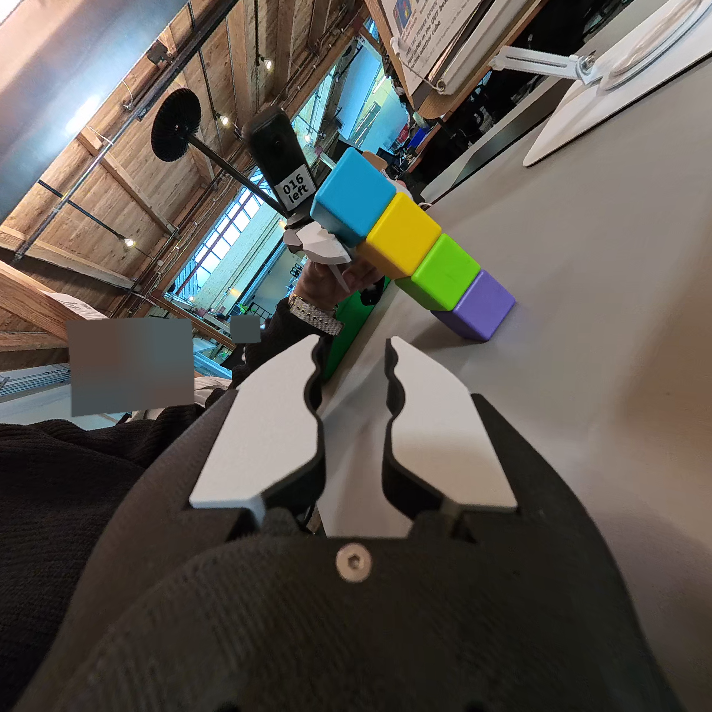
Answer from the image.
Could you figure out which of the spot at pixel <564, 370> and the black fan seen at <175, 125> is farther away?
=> That's the black fan seen at <175, 125>.
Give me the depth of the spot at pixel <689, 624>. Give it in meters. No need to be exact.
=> Somewhere near 0.09 meters.
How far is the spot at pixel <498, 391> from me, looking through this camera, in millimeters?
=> 201 millimeters.
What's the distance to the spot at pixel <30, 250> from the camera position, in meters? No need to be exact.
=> It's 3.07 meters away.
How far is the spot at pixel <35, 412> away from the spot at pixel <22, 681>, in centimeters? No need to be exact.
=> I'd say 512 centimeters.
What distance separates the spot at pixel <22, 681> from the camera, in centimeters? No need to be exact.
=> Depth: 16 centimeters.
